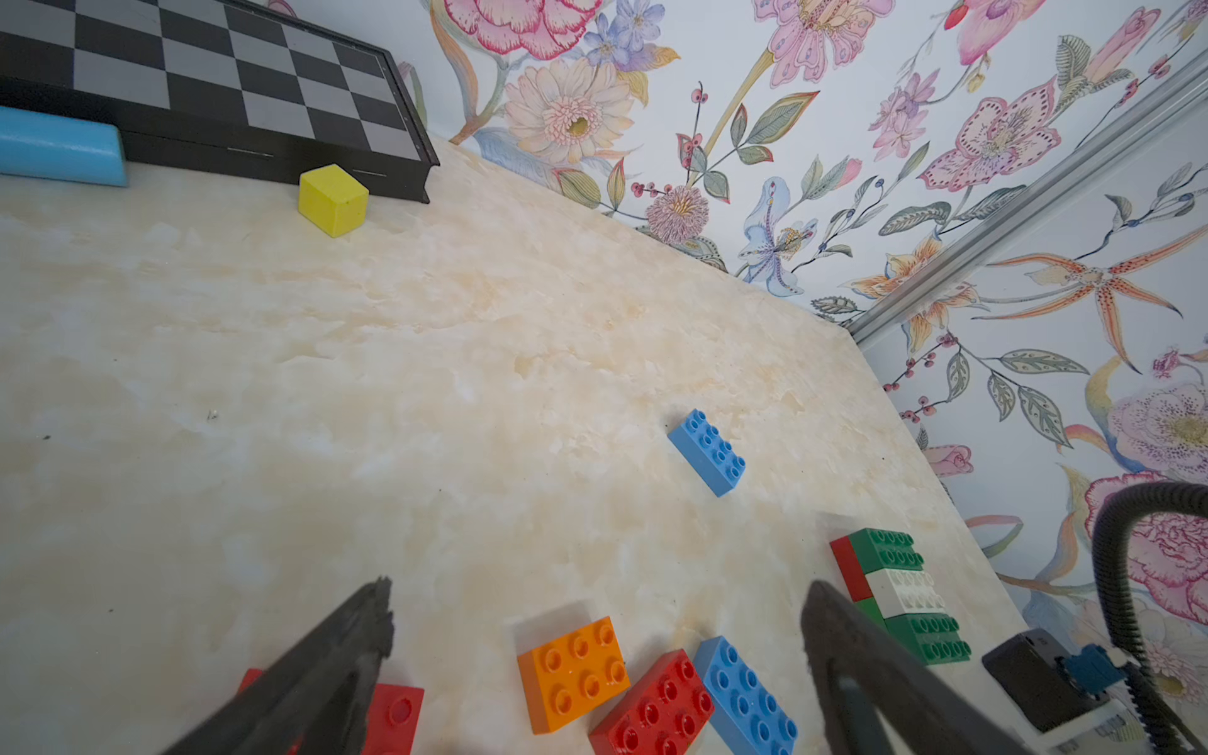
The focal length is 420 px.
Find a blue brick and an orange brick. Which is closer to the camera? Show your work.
Blue brick: pixel (752, 725), depth ~ 23.4 cm
Orange brick: pixel (572, 674), depth ~ 20.4 cm
Depths: 20.4 < 23.4
Closer to the camera: orange brick
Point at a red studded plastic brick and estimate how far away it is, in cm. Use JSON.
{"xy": [656, 721], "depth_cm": 20.9}
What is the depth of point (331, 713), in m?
0.080
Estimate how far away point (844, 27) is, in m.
0.442
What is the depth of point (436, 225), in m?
0.364
